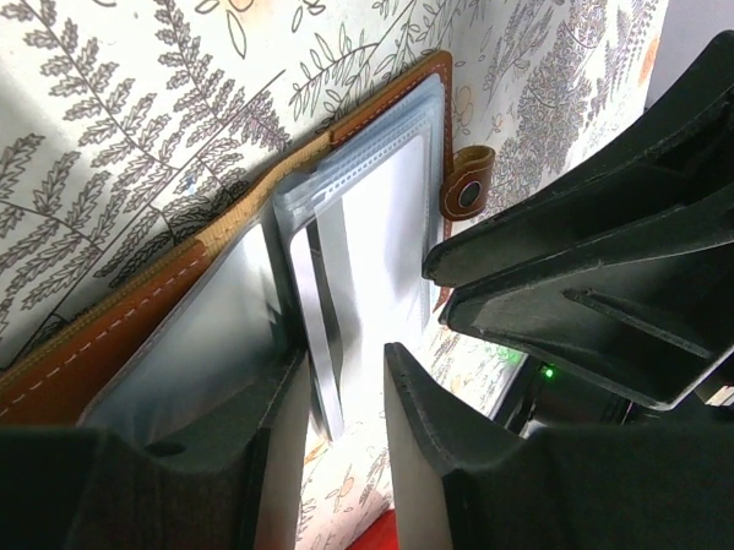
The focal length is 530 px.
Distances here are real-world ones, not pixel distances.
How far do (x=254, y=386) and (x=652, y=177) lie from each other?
0.459 ft

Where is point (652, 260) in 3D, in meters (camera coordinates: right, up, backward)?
(0.081, 0.004, -0.151)

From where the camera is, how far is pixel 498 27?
0.611ft

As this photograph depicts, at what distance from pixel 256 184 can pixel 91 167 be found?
3.7 cm

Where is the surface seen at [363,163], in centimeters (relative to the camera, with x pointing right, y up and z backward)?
(-0.1, 2.9, -13.7)

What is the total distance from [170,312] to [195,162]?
1.17 inches

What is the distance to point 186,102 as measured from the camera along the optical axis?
9.5 centimetres

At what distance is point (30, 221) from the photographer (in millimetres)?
80

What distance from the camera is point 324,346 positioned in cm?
15.1

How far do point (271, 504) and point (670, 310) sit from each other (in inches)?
5.47

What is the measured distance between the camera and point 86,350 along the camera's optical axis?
9.0cm

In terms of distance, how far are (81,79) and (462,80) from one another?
0.426 feet

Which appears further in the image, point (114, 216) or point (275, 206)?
point (275, 206)

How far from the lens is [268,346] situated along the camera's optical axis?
0.439ft

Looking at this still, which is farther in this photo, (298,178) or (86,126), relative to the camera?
(298,178)

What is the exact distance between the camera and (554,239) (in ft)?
0.579

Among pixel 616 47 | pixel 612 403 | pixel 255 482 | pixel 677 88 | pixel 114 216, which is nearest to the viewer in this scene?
pixel 255 482

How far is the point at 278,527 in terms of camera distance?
83 millimetres

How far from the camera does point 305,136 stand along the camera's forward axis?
125 millimetres

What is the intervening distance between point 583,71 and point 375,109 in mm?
198

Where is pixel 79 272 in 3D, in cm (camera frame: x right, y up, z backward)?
(-5.0, 0.0, -9.0)

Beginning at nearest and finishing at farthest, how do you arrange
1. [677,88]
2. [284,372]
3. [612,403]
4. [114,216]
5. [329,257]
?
[114,216] → [284,372] → [329,257] → [677,88] → [612,403]

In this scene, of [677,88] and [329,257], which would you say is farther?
[677,88]
